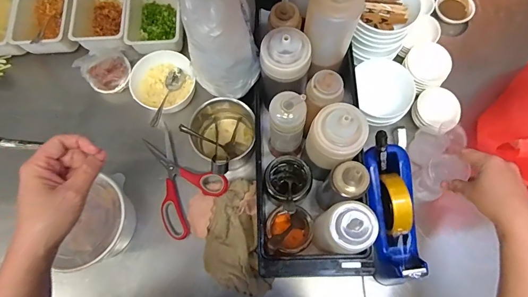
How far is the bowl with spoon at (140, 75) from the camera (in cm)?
58.4
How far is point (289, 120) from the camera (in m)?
0.467
